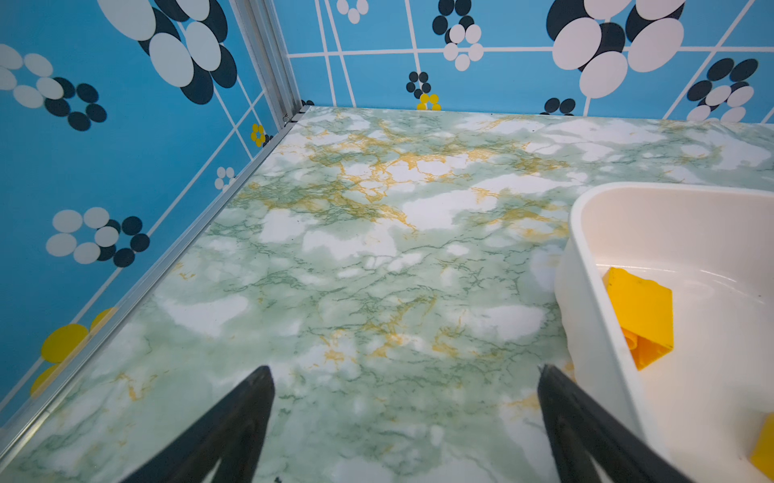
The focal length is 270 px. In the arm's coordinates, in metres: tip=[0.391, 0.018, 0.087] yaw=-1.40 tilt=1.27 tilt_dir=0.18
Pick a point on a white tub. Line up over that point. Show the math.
White tub: at (689, 237)
Spot straight below the gripper: (406, 433)
Gap right in the image ~ 0.200 m
Gap up in the image ~ 0.095 m
Image right, in the arm's axes = (cos(yaw), sin(yaw)) = (cos(-1.40), sin(-1.40)) = (0.170, -0.985)
Image up, in the arm's axes = (-sin(yaw), cos(yaw)) = (0.985, 0.170)
Move = gap right * image right + gap up * image up = 0.200 * (0.170, -0.985) + 0.095 * (0.985, 0.170) = (0.128, -0.181) m
New position = tip + move = (0.391, 0.018) + (0.128, -0.181) = (0.519, -0.163) m
Distance to move = sqrt(0.128**2 + (-0.181)**2) = 0.222 m
Lined up to begin with (within 0.02 m)? 0.222 >= 0.02, so no
